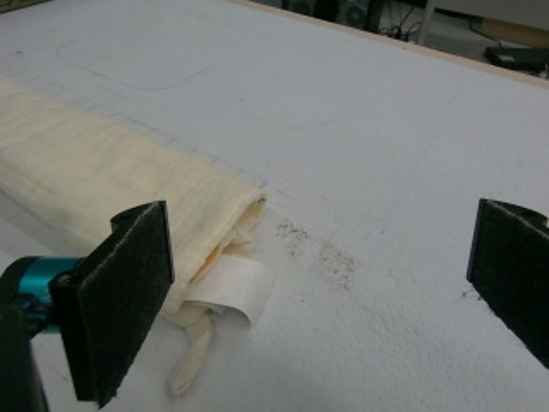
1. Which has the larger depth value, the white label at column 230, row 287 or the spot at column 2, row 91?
the spot at column 2, row 91
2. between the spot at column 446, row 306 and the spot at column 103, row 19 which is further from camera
the spot at column 103, row 19
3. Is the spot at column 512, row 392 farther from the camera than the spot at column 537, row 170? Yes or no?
no
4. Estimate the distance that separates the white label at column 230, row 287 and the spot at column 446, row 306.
103mm
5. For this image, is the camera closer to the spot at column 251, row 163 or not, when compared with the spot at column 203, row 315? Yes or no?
no
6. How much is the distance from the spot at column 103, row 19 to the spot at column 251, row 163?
306mm
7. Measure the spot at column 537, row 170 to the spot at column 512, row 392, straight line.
168mm
